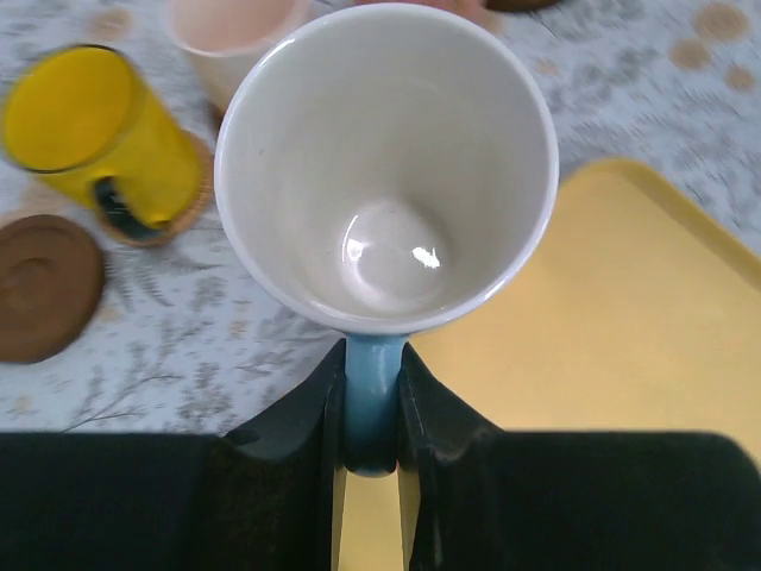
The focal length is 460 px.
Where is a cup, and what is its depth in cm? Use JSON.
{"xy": [387, 163], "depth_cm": 15.6}
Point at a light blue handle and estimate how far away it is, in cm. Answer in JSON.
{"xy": [373, 357], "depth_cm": 11.5}
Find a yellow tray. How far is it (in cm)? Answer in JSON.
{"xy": [627, 326], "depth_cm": 27.9}
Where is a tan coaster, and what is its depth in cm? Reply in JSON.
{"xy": [186, 219], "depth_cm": 32.8}
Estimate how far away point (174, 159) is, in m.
0.295
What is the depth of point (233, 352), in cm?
30.0
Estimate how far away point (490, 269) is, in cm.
11.5
